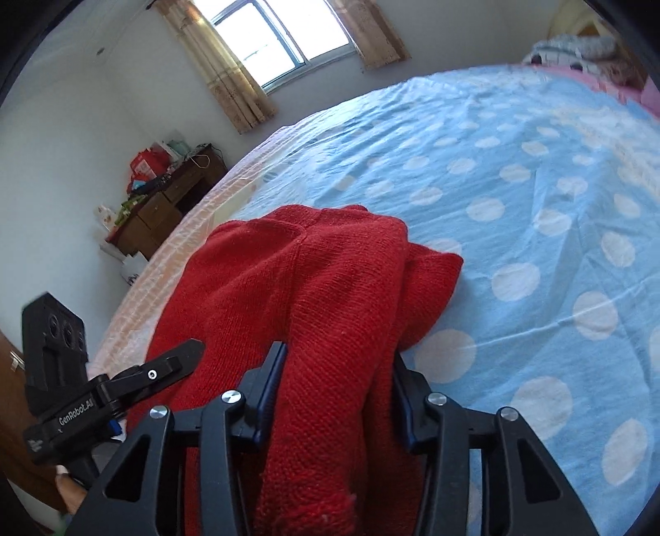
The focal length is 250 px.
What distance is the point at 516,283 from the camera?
11.4cm

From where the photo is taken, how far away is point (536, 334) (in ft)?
0.299

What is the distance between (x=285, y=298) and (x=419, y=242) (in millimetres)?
102

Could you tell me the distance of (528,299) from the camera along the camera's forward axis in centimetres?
10.4

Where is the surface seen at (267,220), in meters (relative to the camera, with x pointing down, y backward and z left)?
(-0.049, -0.188, 0.050)

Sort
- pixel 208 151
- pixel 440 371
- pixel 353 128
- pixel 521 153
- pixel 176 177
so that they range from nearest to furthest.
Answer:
pixel 440 371, pixel 521 153, pixel 353 128, pixel 176 177, pixel 208 151

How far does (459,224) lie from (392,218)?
0.175ft

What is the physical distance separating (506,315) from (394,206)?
137mm

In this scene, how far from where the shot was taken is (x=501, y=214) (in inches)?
5.82

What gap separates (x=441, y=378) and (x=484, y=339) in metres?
0.029

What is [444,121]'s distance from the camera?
0.984ft

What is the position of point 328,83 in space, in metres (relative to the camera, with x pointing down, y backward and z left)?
(-1.567, -1.529, 0.033)

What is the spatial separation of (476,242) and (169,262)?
45.7cm

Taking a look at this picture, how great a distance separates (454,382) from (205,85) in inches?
102.01

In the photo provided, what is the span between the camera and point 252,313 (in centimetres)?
13.2

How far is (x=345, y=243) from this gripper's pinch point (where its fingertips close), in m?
0.059

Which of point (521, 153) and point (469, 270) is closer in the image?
point (469, 270)

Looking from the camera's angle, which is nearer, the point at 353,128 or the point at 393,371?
the point at 393,371

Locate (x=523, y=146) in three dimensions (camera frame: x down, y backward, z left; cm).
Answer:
(-14.1, -17.6, -19.6)

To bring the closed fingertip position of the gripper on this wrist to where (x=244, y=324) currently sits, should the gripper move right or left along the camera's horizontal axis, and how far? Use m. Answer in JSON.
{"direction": "left", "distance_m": 0.048}

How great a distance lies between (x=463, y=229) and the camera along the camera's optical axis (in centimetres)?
15.8

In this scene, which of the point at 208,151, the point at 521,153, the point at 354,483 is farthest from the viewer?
the point at 208,151

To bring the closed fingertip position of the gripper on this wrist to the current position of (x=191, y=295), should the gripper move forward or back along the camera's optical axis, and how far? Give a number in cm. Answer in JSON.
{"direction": "forward", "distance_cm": 4.6}

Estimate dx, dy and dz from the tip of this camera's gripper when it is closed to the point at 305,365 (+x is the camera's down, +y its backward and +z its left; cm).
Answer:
(-0.7, 4.1, 1.1)

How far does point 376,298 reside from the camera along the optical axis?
4.07 inches

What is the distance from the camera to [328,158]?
368mm
